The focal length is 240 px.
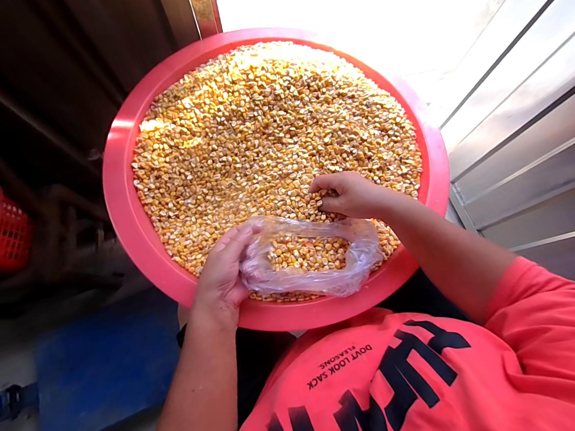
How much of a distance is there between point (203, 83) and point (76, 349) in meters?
0.74

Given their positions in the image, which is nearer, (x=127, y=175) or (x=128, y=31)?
(x=127, y=175)

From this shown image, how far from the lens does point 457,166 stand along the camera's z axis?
0.88 m

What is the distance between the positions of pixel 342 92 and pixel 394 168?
17.5 cm

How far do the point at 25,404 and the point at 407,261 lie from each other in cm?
98.8

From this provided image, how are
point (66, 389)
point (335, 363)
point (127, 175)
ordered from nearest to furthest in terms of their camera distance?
1. point (335, 363)
2. point (127, 175)
3. point (66, 389)

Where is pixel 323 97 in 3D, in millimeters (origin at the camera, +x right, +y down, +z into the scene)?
(67, -222, 457)

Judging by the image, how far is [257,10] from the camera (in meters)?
1.29

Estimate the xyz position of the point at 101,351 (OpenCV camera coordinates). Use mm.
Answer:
(-503, 367, 661)

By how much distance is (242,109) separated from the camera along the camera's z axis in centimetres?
44.6

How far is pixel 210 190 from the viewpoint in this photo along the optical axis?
45.1cm

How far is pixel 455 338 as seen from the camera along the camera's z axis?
25.0 centimetres

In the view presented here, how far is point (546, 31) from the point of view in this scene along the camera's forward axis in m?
0.55

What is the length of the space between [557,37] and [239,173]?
745mm

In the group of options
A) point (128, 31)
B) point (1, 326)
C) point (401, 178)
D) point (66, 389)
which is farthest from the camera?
point (1, 326)

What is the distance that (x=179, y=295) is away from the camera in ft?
1.15

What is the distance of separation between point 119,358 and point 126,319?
0.10 meters

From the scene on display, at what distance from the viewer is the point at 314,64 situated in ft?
1.53

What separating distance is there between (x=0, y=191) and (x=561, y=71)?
3.983 feet

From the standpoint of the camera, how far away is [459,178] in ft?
2.86

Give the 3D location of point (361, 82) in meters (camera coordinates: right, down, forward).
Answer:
(0.147, -0.265, 0.483)

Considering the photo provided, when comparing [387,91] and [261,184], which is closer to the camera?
[261,184]

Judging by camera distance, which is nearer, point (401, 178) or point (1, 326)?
point (401, 178)
